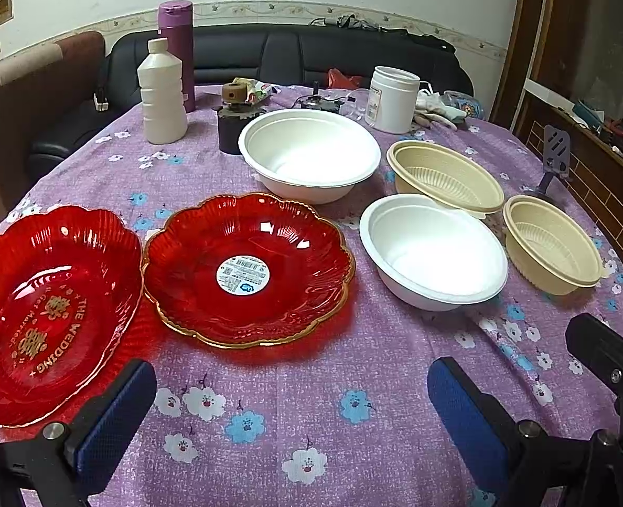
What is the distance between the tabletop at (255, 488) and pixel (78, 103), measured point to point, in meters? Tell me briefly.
The direct distance between the tabletop at (255, 488) and pixel (78, 103) works out to 1.784m.
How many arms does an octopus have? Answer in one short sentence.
An octopus has eight arms.
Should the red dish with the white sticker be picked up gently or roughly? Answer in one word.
Gently
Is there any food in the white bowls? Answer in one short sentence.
No, the white bowls are empty.
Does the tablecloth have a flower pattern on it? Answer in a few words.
Yes, white and blue flowers.
